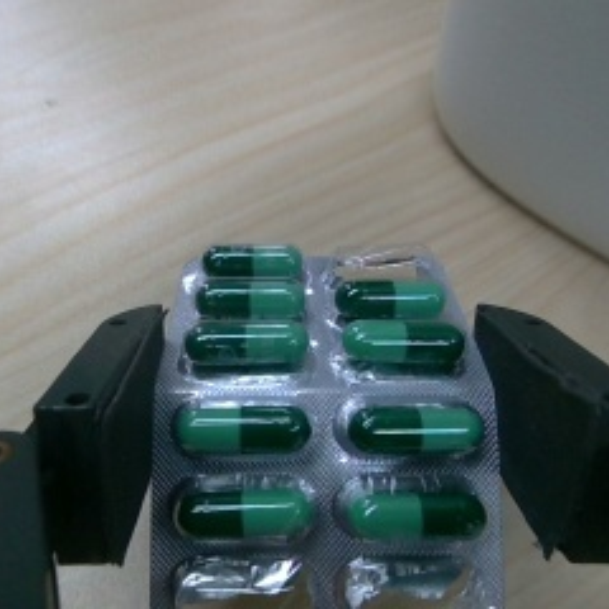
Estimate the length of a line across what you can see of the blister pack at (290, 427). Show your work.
Real span: about 5.2 cm
Opposite edges: (156, 427), (493, 427)
Span in the image = 493 - 156 = 337 px
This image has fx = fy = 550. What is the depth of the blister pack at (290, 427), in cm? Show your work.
Depth = focal length * real span / span in the image = 550 * 5.2 / 337 = 8.5 cm
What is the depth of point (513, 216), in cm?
16.1
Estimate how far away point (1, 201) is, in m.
0.163
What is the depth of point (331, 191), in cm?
16.6
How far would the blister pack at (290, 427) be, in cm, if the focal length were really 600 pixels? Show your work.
Depth = focal length * real span / span in the image = 600 * 5.2 / 337 = 9.3 cm
